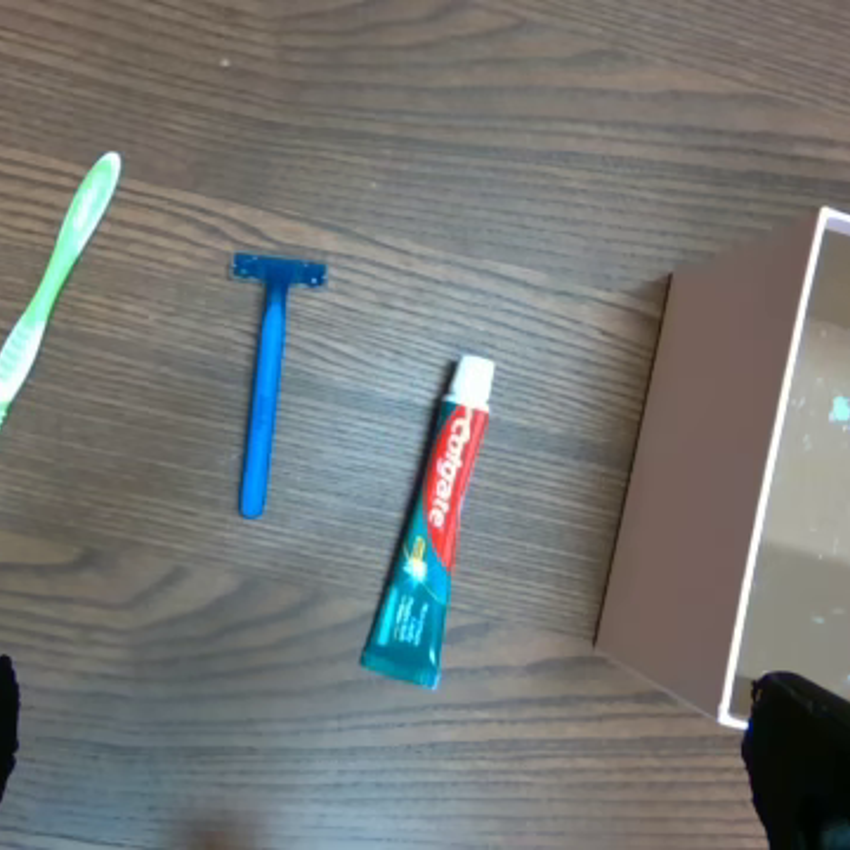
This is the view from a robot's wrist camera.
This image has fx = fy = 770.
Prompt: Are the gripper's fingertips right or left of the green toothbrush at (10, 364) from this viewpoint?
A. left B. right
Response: B.

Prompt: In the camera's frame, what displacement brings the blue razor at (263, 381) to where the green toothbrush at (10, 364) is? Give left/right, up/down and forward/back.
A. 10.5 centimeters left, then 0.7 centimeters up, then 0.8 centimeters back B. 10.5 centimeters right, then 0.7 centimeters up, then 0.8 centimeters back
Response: A.

